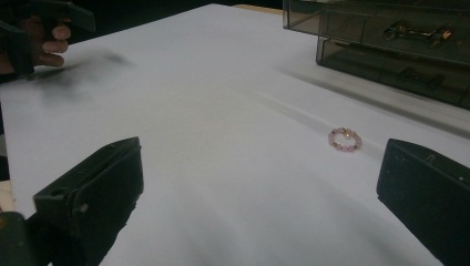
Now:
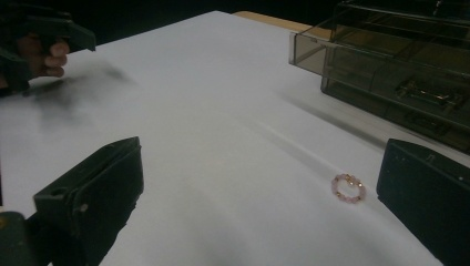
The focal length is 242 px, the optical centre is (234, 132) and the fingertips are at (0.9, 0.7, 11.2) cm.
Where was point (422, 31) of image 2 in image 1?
out of view
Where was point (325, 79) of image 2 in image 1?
[320, 44]
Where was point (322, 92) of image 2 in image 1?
[317, 64]
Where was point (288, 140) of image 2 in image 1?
[286, 104]
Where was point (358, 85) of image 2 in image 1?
[350, 38]
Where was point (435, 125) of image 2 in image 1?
[427, 81]
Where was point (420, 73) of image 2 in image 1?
[409, 16]
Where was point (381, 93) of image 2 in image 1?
[372, 42]
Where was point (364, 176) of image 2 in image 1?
[360, 129]
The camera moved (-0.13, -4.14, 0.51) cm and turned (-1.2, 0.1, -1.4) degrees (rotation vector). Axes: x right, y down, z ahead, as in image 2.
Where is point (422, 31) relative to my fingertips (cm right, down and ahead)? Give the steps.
In image 1: out of view, so can't triangulate
Estimated depth: about 20.7 cm
Right of the camera: about 16.3 cm
Down from the camera: about -8.8 cm
From the fingertips = (right, down, depth) - fingertips = (16.3, -8.8, 20.7) - (0.9, 0.7, 11.2) = (15.4, -9.5, 9.5) cm
Would the fingertips close on that exact spot? no
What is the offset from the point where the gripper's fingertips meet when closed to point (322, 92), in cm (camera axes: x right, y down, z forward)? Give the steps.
In image 1: (317, 64)
Lens distortion: small
Corrected for the turn = (317, 64) rotated by (1.2, -0.1, 1.4) degrees = (319, 61)
Shift in y = 61 - 92 = -31 px
Pixels from centre = 61 - 132 = -71 px
Depth = (focal length * move down - pixels from centre * move ahead) / shift = (242 * (-4.14) - (-71) * 0.51) / (-31) = (-1001.88 - (-36.21)) / (-31) = -965.67 / (-31) = 31.2 cm
Right of the camera = (x - centre x) * depth / focal length = (322 - 234) * 31.2 / 242 = 11.3 cm
Down from the camera = (y - centre y) * depth / focal length = (92 - 132) * 31.2 / 242 = -5.2 cm
From the fingertips = (right, down, depth) - fingertips = (11.3, -5.2, 31.2) - (0.9, 0.7, 11.2) = (10.4, -5.9, 20.0) cm
Would the fingertips close on that exact spot? no
